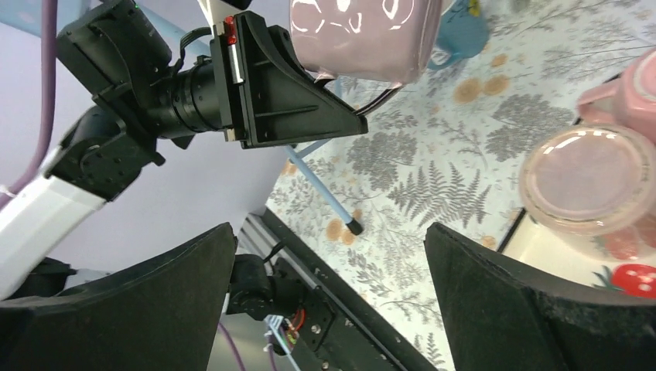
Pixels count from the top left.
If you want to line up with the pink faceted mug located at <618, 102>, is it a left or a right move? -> Right.
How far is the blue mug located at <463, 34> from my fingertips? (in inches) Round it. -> Around 16 in.
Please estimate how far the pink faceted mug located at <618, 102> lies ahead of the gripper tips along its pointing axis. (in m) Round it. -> Around 0.13 m.
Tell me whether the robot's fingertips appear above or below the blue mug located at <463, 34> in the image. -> Below.
